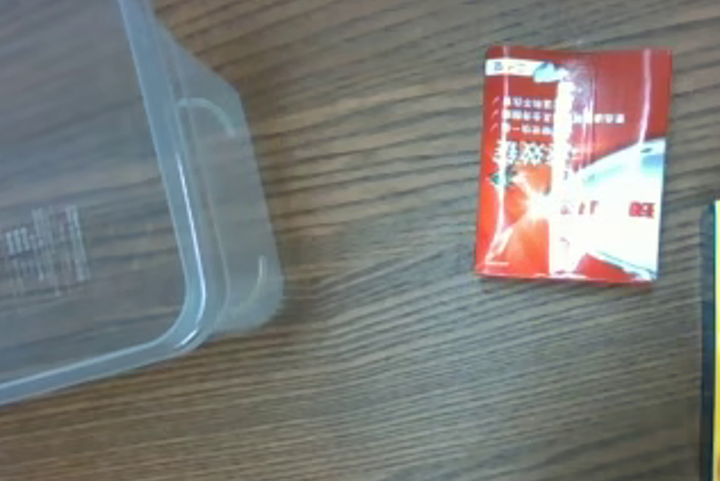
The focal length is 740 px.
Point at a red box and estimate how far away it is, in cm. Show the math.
Location: (577, 103)
Opposite edges: (568, 278), (578, 52)
Apparent span = √((578 − 568)² + (278 − 52)²) = 226 px
Real span ≈ 8.5 cm
Distance = focal length × real span ÷ apparent span = 740 × 8.5 ÷ 226 = 27.8 cm
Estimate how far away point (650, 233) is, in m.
0.28
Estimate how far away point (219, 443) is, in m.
0.34
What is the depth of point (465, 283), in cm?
31.9
